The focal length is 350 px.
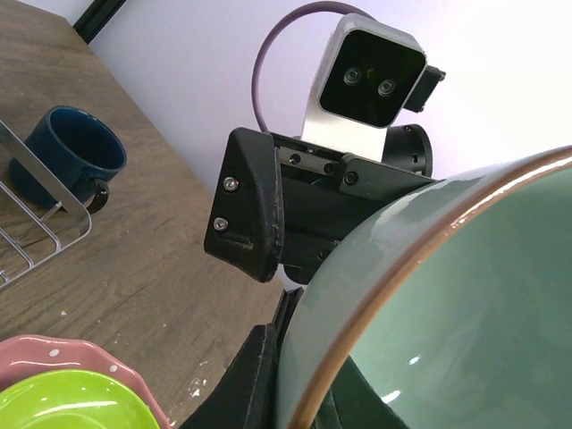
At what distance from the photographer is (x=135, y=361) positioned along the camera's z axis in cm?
36.1

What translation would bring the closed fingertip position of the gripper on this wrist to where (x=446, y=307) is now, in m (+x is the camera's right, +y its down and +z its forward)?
(0.053, -0.004, 0.024)

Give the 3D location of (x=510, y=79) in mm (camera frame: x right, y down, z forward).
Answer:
(411, -257, 644)

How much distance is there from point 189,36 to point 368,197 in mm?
689

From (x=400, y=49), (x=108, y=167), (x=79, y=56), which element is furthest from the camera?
(x=79, y=56)

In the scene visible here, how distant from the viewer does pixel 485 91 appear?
0.656m

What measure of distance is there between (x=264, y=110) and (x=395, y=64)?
605 millimetres

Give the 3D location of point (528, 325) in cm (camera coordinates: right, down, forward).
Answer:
(8.0, 3.6, 11.6)

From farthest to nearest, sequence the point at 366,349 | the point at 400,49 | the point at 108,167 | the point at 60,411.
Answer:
the point at 108,167, the point at 60,411, the point at 400,49, the point at 366,349

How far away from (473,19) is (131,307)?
2.391 ft

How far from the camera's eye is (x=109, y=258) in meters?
0.415

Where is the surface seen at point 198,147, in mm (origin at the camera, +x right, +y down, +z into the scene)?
(-201, -154, 775)

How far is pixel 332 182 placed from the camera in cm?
19.4

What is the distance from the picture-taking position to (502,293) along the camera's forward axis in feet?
0.379

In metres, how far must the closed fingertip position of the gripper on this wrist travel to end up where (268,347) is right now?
0.020

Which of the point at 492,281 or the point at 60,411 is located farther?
the point at 60,411

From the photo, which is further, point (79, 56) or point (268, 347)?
point (79, 56)

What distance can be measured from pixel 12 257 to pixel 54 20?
0.557 meters

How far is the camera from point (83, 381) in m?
0.260

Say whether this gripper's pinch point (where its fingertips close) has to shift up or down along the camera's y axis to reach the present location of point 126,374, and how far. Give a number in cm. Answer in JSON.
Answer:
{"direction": "down", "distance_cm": 10.0}

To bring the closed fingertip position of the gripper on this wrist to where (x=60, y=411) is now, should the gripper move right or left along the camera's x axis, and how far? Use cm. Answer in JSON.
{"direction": "left", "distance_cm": 16.1}

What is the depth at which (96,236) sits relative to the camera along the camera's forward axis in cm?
41.9

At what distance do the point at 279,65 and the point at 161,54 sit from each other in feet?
0.839

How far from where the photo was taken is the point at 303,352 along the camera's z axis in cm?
6.4

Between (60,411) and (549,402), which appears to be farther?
(60,411)

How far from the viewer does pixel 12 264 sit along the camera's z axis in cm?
31.9

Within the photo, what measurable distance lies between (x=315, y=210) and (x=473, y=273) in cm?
9.7
